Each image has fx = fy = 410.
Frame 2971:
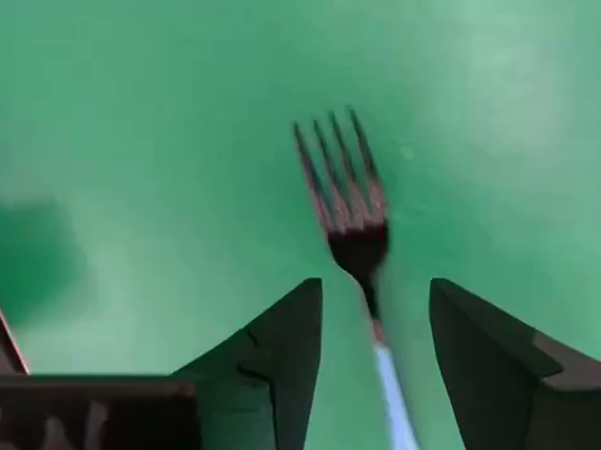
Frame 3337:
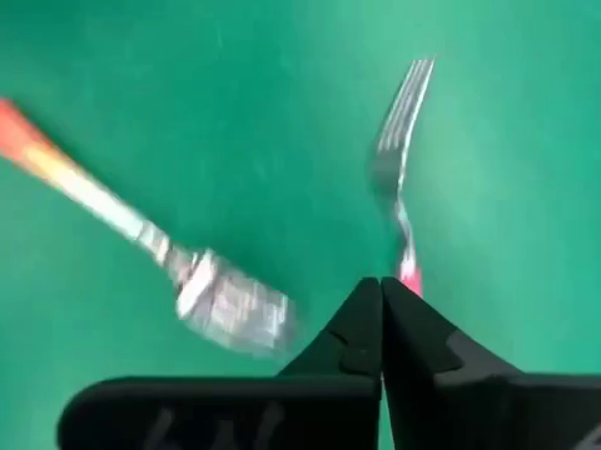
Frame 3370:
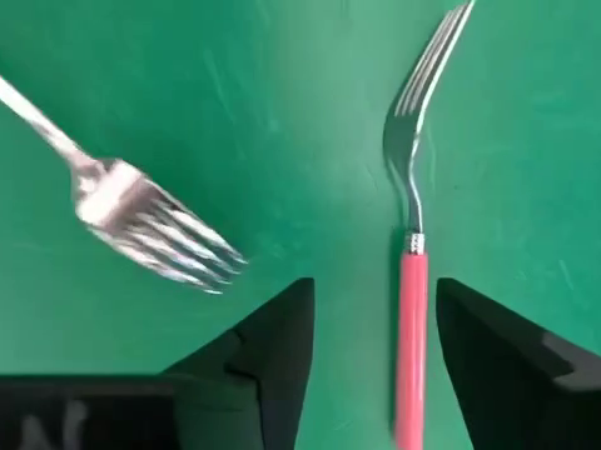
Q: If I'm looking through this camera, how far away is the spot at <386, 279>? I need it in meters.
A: 0.20 m
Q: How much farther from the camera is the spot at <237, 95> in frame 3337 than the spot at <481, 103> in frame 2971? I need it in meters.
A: 0.08 m
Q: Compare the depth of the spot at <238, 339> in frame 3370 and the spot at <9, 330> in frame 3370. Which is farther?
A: the spot at <9, 330> in frame 3370
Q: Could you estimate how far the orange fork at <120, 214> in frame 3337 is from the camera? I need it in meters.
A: 0.21 m
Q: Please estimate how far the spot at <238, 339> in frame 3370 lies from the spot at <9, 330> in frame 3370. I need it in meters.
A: 0.17 m
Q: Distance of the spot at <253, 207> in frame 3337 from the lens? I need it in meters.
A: 0.21 m
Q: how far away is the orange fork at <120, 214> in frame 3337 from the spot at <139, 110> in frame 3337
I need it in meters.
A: 0.05 m
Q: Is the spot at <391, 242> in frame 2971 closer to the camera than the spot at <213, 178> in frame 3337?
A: yes
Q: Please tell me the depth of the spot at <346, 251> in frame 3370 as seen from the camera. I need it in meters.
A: 0.19 m
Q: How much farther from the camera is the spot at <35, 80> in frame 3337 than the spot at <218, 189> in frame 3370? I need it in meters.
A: 0.04 m
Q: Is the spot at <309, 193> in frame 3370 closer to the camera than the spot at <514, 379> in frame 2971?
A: no
